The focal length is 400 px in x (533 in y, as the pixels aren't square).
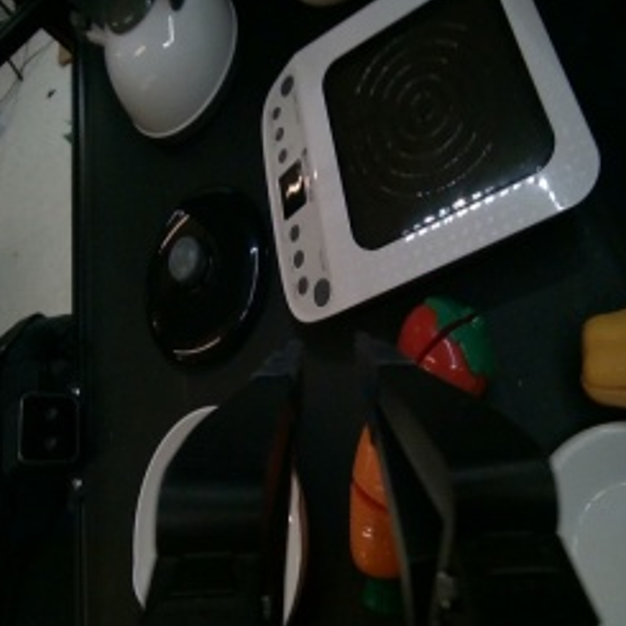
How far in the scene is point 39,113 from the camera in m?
1.746

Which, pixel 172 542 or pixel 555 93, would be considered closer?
pixel 172 542

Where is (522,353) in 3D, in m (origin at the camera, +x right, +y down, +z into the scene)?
(0.123, 0.018, 0.234)

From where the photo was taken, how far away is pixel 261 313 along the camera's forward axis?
1.009 feet

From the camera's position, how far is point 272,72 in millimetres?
369

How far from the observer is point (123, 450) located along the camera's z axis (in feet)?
1.074

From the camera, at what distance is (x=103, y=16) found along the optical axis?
1.118ft

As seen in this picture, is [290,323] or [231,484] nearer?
[231,484]

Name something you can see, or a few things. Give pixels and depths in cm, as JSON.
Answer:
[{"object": "strawberry", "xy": [445, 343], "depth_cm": 21.0}, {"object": "white scale", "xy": [430, 139], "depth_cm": 24.9}, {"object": "orange carrot", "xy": [369, 507], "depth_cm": 20.8}]

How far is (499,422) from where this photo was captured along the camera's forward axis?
0.274ft

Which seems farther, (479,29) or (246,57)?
(246,57)

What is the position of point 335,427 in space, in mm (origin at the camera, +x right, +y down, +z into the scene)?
(15, 57, 267)

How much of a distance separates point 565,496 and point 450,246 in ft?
0.373

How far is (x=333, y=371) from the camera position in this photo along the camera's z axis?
0.909 feet

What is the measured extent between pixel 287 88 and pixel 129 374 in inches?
8.74

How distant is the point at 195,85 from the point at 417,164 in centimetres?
21.5

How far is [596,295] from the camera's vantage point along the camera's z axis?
0.746 feet

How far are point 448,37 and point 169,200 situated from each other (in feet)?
0.854
